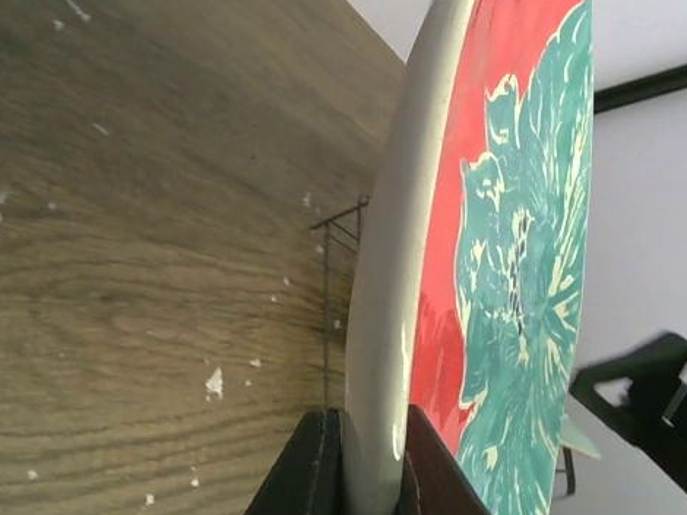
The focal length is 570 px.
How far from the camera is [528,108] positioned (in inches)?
6.89

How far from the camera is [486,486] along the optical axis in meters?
0.188

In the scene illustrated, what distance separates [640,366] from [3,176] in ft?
1.081

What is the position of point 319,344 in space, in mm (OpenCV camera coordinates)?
(-20, 71, 476)

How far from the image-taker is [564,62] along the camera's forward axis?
18.8 cm

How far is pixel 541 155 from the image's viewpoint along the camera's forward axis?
7.70 inches

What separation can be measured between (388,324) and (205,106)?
36.7cm

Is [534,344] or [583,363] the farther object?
[583,363]

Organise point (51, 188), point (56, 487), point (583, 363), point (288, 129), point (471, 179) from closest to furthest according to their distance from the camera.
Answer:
point (471, 179) < point (56, 487) < point (51, 188) < point (288, 129) < point (583, 363)

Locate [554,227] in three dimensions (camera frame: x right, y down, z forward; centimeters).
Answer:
(8.4, -1.2, 22.6)

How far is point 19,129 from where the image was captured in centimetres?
28.2

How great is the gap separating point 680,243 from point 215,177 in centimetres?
73.1

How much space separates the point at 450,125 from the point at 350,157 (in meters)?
0.473

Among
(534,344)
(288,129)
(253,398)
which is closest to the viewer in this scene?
(534,344)

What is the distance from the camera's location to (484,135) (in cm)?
14.7

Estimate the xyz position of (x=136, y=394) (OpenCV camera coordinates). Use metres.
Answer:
(-0.111, 0.073, 0.313)

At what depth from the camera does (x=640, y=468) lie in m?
0.803

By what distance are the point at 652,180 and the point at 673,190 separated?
0.109 feet

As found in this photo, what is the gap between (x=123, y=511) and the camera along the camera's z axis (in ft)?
0.964

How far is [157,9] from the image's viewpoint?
38.2 centimetres

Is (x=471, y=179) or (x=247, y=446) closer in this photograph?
(x=471, y=179)

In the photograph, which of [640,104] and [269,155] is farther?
[640,104]

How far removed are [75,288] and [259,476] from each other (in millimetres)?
177
